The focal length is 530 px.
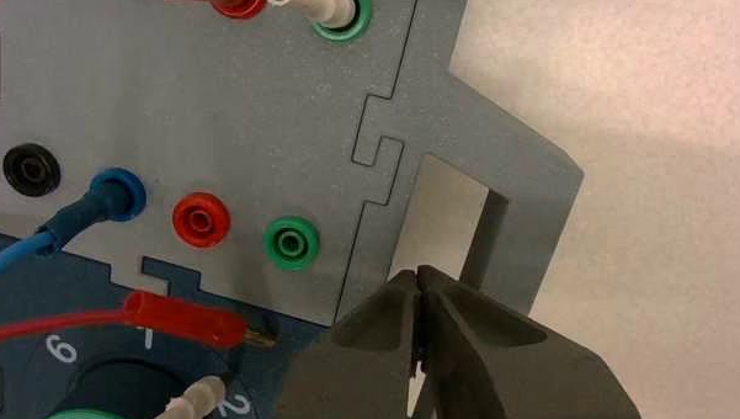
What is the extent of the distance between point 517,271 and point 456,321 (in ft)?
0.117

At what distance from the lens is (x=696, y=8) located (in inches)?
6.58

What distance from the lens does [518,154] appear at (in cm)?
11.9

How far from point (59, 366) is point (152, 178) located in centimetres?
7.1

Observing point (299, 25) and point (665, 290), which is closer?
point (299, 25)

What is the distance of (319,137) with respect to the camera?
124 millimetres

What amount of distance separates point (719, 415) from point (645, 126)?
0.124 m

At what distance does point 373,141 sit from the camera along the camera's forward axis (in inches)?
4.81

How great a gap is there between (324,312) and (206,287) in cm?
3.2

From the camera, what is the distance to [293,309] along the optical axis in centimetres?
14.0

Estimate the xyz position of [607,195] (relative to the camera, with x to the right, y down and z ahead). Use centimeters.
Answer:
(8.8, -0.5, 19.0)

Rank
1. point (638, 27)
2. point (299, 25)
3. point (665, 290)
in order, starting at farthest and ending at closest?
point (665, 290), point (638, 27), point (299, 25)

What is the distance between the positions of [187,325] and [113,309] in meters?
0.043

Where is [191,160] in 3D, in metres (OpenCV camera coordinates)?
(-0.044, -0.012, 0.130)

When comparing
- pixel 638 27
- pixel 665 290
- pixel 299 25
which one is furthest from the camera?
pixel 665 290

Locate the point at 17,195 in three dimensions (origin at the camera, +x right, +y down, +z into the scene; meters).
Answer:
(-0.093, -0.004, 0.139)

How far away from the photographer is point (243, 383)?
0.495ft

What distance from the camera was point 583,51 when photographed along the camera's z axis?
177 millimetres

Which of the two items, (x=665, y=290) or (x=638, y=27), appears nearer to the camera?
(x=638, y=27)

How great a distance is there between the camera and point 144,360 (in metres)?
0.153

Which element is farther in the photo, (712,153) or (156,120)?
(712,153)

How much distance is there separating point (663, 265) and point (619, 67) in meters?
0.076

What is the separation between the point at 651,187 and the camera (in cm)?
18.7
